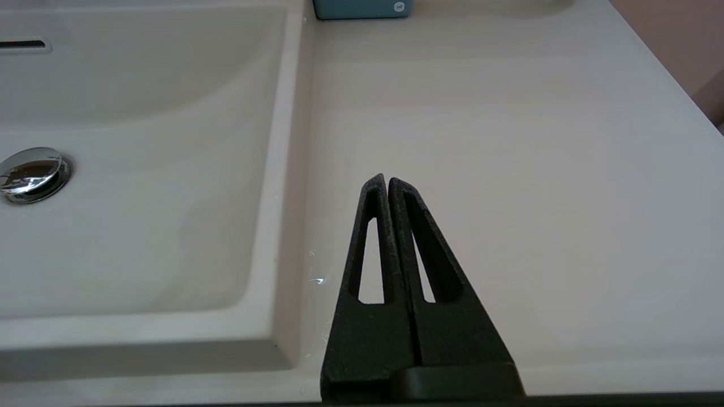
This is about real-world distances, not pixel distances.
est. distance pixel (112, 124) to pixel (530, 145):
17.8 inches
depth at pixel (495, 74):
14.9 inches
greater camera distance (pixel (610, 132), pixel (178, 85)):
pixel (178, 85)
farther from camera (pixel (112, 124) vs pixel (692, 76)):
pixel (692, 76)
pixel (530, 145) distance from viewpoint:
12.9 inches
